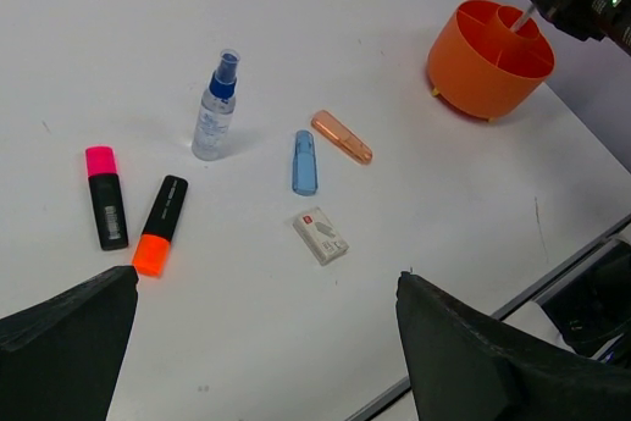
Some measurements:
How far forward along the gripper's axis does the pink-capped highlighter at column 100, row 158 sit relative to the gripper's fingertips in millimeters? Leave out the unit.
251
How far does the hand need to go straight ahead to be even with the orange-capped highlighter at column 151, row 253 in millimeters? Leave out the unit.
165
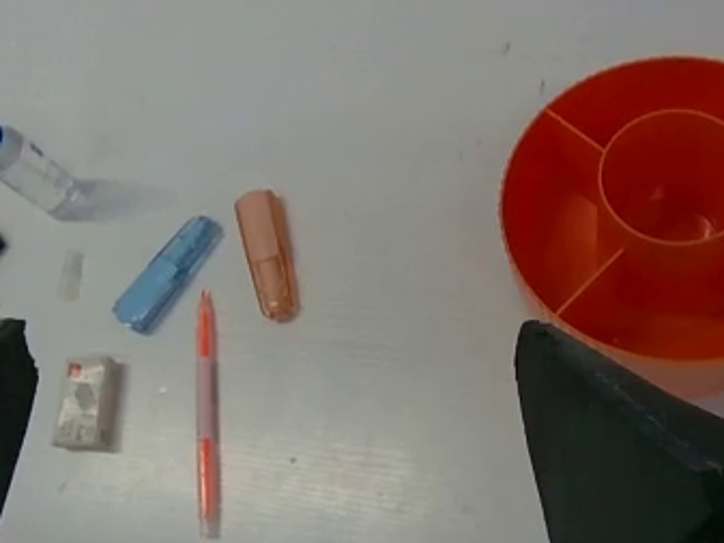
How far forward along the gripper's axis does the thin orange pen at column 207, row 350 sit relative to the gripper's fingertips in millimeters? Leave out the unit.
192
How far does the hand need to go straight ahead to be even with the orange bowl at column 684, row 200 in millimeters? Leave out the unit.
194
